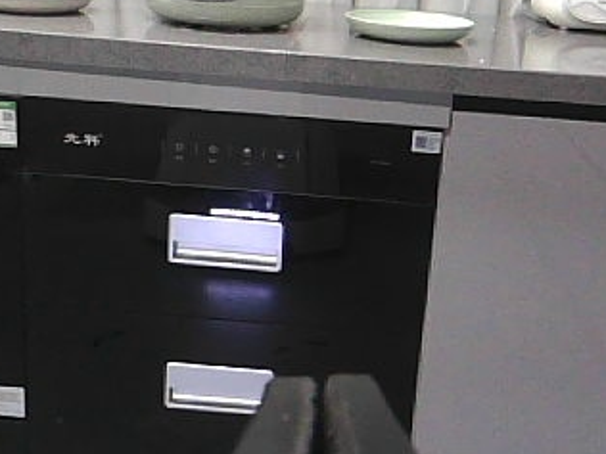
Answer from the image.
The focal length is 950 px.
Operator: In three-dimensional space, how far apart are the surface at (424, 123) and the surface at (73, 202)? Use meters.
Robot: roughly 0.513 meters
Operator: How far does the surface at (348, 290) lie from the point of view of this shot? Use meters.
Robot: roughly 1.398 meters
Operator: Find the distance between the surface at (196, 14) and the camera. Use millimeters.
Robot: roughly 1378 millimeters
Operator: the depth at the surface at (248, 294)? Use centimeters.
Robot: roughly 141.2 centimeters
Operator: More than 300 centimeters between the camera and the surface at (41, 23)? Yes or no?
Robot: no
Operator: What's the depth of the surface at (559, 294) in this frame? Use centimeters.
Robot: roughly 137.1 centimeters
